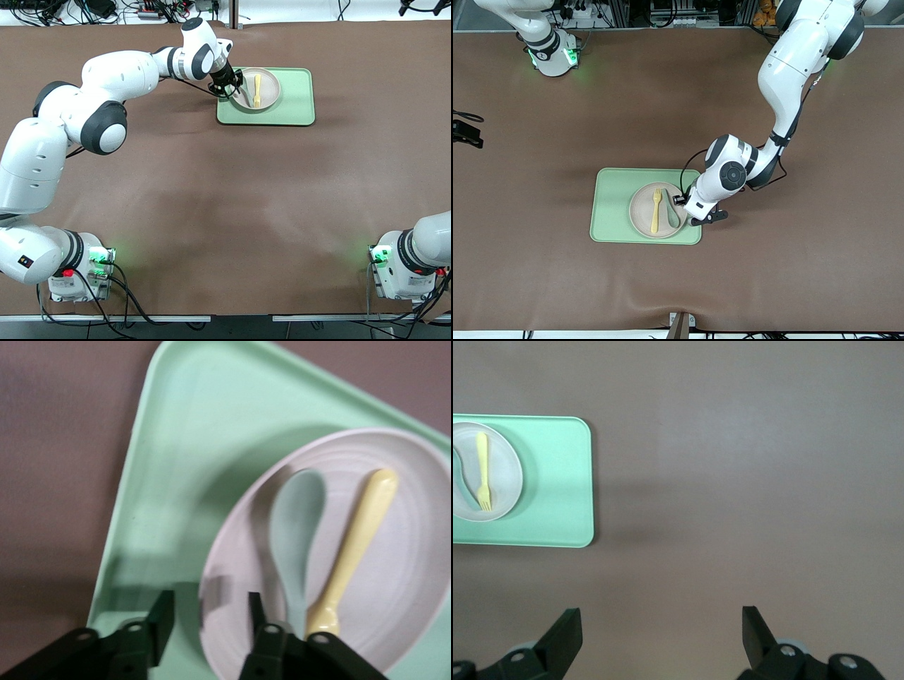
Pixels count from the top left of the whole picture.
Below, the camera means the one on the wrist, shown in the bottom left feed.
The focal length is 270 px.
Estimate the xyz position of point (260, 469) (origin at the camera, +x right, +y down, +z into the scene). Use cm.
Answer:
(1.9, -2.5, 15.7)

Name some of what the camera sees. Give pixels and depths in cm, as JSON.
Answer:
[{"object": "spoon", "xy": [296, 532], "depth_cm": 15.6}]

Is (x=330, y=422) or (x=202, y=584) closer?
(x=202, y=584)

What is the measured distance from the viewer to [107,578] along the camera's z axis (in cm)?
14.4

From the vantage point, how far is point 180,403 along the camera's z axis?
132mm

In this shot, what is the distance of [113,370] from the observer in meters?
0.125

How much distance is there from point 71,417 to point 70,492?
3.6cm

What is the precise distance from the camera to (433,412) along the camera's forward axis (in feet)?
0.614

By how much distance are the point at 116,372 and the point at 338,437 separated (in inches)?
4.49

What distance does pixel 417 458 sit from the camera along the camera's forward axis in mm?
168

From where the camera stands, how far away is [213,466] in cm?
14.7

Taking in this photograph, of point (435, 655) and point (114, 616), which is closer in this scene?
point (114, 616)

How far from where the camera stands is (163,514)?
0.145m

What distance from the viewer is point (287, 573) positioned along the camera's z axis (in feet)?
0.530

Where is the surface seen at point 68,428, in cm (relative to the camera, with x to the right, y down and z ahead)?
(-7.4, -4.0, 12.6)

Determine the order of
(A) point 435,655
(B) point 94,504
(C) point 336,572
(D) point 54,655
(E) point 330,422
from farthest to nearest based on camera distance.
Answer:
(A) point 435,655
(C) point 336,572
(E) point 330,422
(B) point 94,504
(D) point 54,655

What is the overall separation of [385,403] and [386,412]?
12 mm

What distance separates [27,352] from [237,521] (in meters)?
0.121
